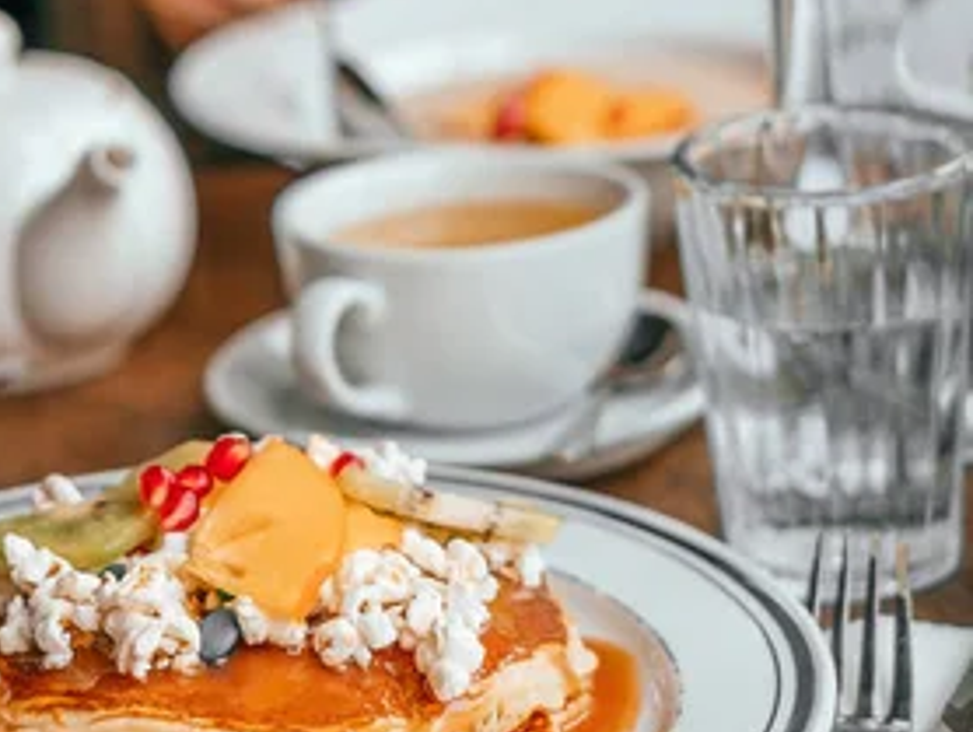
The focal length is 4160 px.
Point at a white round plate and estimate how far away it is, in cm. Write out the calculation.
Location: (488, 43)
Edges: (173, 85), (761, 15)
Size in the image = √((761 - 173)² + (85 - 15)²) = 592 px
True size ≈ 22.2 cm
Distance = focal length · true size / size in the image = 4160 · 22.2 / 592 = 156.0 cm
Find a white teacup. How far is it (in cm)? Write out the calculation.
Location: (460, 292)
Edges: (292, 302), (645, 264)
Size in the image = √((645 - 292)² + (302 - 264)²) = 355 px
True size ≈ 10.4 cm
Distance = focal length · true size / size in the image = 4160 · 10.4 / 355 = 121.9 cm
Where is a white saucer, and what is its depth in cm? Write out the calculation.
Location: (516, 446)
Edges: (208, 390), (694, 422)
Size in the image = √((694 - 208)² + (422 - 390)²) = 487 px
True size ≈ 14.7 cm
Distance = focal length · true size / size in the image = 4160 · 14.7 / 487 = 125.6 cm
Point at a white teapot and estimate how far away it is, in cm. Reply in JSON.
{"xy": [8, 201], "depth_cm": 130.4}
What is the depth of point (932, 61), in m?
1.238
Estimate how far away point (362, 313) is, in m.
1.212
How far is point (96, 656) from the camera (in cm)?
100.2
